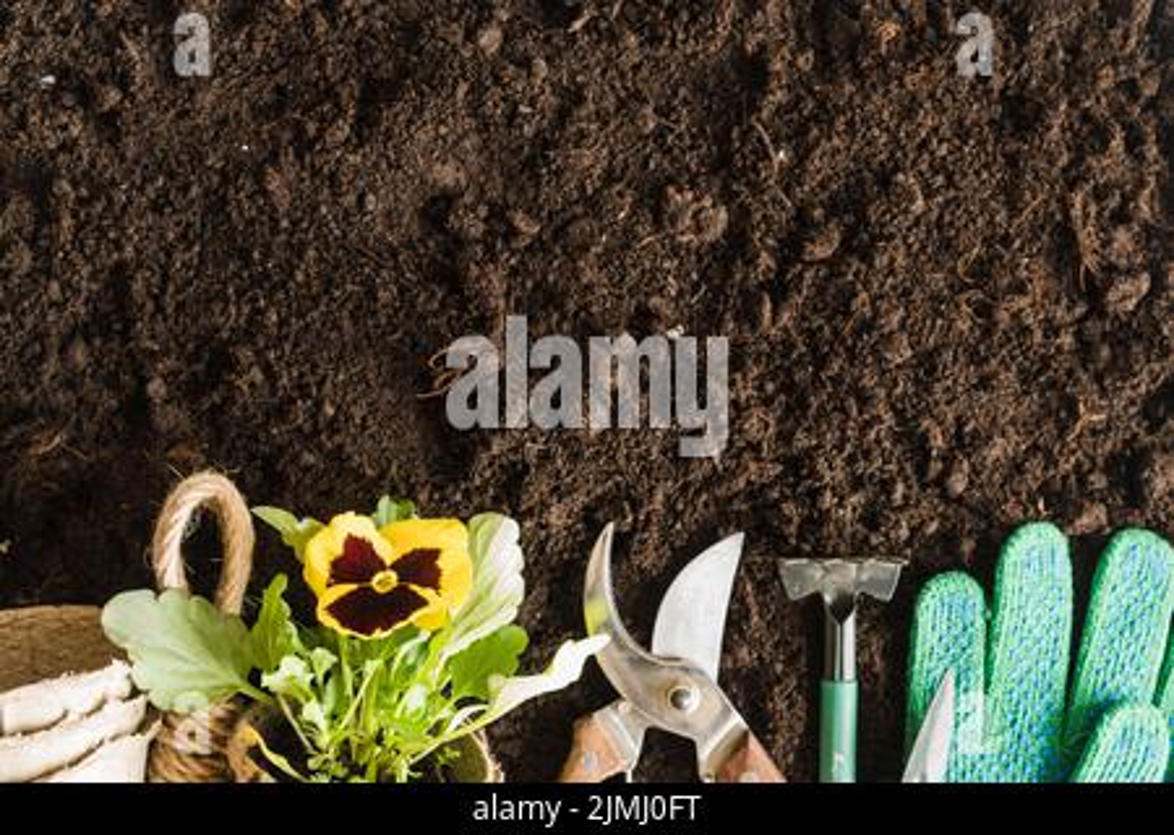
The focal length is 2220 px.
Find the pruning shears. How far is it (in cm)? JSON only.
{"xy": [666, 677], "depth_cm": 83.8}
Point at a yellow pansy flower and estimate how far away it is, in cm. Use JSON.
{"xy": [387, 572], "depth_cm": 76.5}
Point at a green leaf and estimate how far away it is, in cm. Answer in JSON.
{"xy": [181, 648], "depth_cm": 78.0}
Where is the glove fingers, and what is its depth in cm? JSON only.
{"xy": [1029, 656], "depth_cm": 85.3}
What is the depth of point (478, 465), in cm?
85.6
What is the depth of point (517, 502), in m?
0.857
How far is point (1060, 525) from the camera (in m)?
0.862
